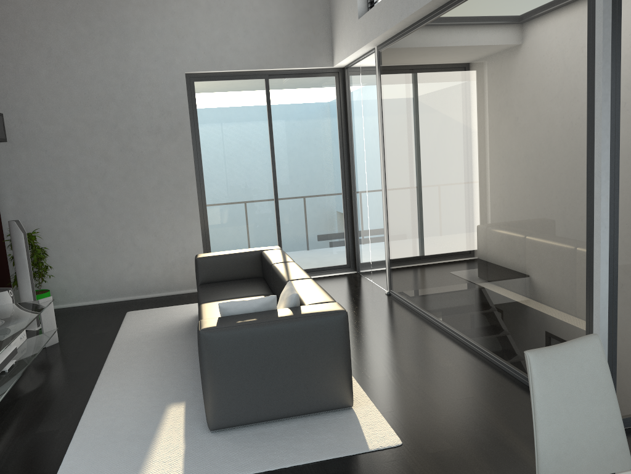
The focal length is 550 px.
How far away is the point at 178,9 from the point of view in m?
6.48

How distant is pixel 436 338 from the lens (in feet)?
15.3

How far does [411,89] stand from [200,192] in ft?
10.2

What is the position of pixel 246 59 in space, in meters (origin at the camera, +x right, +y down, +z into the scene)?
(-0.85, -2.18, 6.72)

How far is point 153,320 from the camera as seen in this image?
5.79 m

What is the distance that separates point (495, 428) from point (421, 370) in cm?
93

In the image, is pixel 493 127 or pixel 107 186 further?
pixel 107 186

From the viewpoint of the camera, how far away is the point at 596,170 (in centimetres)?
282

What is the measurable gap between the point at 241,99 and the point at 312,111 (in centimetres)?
93

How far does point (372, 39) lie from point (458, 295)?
270cm

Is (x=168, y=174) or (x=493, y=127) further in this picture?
(x=168, y=174)

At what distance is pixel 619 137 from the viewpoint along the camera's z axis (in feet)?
9.15

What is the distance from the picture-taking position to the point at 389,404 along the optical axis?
3.52 metres

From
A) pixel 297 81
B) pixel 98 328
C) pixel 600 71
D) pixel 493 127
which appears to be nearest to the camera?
pixel 600 71

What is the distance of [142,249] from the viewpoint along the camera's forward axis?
6747 mm

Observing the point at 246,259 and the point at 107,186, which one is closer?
the point at 246,259

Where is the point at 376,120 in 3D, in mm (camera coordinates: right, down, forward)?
(680, -1295, 6060)

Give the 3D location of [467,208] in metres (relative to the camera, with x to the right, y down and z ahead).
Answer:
(1.17, -0.22, 4.22)

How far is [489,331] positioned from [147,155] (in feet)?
14.8

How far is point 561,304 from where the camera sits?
3224mm

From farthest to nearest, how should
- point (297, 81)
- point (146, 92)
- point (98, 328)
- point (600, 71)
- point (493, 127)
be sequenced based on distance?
1. point (297, 81)
2. point (146, 92)
3. point (98, 328)
4. point (493, 127)
5. point (600, 71)

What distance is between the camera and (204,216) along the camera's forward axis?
6957 millimetres

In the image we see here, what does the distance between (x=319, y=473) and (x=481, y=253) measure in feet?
6.78
